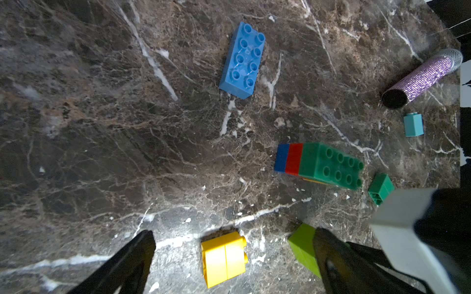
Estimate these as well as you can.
width (the yellow plastic brick at (224, 258)) = 0.040 m
the yellow plastic brick at (224, 258) depth value = 0.154 m
